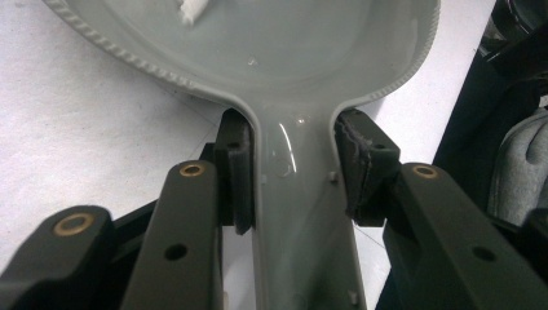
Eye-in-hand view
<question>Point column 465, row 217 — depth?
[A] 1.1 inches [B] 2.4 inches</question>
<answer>B</answer>
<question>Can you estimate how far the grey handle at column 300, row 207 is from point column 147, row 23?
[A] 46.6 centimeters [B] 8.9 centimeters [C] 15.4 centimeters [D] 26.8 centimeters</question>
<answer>B</answer>
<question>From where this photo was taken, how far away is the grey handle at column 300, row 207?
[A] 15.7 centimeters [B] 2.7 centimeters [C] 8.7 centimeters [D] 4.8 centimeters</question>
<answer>C</answer>
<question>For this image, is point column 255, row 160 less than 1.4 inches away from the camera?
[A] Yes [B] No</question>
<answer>B</answer>
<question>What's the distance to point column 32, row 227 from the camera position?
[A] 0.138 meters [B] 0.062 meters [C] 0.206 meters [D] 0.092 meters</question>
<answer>D</answer>
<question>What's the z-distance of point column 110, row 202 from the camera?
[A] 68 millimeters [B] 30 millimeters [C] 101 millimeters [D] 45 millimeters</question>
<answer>C</answer>
